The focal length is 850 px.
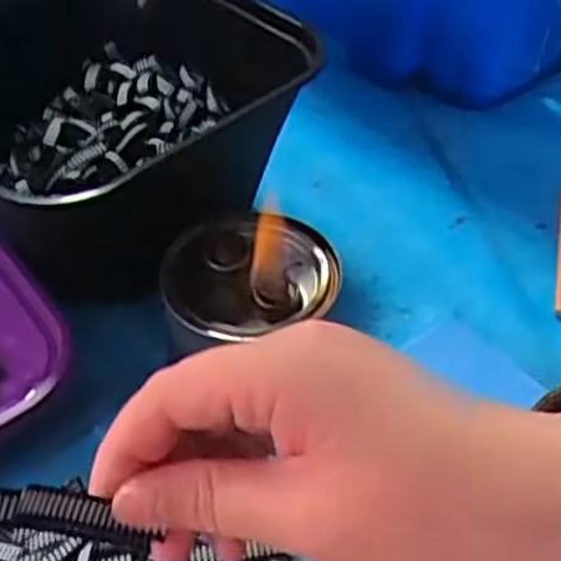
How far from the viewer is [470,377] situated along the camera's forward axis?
1.347 feet

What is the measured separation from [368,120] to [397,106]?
25 millimetres

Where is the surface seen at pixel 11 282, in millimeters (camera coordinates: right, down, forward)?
(-129, 1, 407)

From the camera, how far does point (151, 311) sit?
0.416 meters

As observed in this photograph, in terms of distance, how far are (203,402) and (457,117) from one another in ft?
1.232

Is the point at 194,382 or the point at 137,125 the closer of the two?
the point at 194,382

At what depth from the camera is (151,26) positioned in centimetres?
49.7

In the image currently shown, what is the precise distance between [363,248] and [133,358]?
5.77 inches

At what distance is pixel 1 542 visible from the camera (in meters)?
0.335

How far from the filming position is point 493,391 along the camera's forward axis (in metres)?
0.407

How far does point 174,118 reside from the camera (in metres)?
0.460

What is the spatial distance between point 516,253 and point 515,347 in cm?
7.0

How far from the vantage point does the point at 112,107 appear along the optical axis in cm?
47.2

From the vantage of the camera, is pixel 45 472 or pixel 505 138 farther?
pixel 505 138

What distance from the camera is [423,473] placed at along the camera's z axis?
21.5 cm

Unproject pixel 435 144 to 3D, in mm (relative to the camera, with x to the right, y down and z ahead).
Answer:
(96, -83, 526)

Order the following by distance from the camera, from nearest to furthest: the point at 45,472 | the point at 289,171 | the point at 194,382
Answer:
the point at 194,382
the point at 45,472
the point at 289,171

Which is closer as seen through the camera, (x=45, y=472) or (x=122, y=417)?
(x=122, y=417)

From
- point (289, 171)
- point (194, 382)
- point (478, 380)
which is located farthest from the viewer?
point (289, 171)

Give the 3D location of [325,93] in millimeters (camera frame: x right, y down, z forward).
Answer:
(30, -125, 571)

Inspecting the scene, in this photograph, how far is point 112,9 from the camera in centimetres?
50.3

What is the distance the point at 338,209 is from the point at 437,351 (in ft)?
0.368

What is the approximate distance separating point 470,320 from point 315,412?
22.7 centimetres
